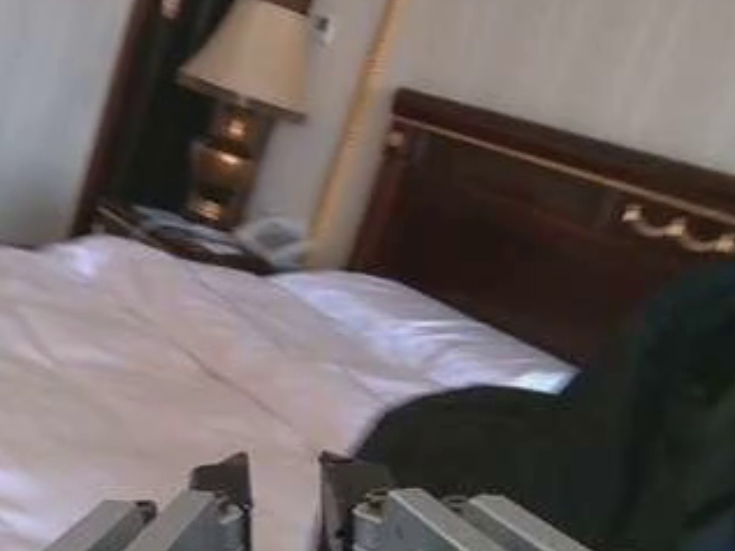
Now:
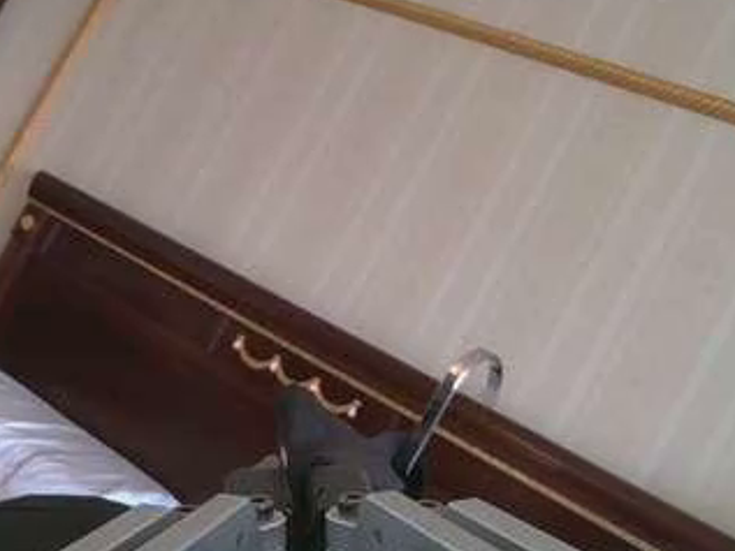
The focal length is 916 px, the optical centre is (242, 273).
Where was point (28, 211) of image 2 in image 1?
[395, 128]
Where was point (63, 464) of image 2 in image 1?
[473, 353]
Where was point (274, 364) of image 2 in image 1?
[676, 229]
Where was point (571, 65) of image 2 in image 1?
out of view
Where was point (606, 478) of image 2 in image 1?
out of view
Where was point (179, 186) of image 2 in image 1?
[541, 70]
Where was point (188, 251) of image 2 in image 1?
[563, 132]
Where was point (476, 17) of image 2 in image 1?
out of view
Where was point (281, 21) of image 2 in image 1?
out of view
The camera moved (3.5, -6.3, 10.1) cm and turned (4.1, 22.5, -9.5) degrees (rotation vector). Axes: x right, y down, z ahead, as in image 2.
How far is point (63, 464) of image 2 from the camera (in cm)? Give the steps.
Match in image 1: (473, 353)
Lens distortion: small
Without the rotation = (473, 353) rotated by (-4.1, -22.5, 9.5) degrees = (88, 425)
Parallax in y = 425 - 464 = -39 px
Pixels from centre = 425 - 273 = 152 px
Depth = (focal length * move down - pixels from centre * move ahead) / parallax = (916 * (-6.3) - 152 * 10.1) / (-39) = (-5770.8 - 1535.2) / (-39) = -7306 / (-39) = 187.3 cm
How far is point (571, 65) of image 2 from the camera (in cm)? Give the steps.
Match in image 1: out of view, so can't triangulate
Depth: about 205.4 cm
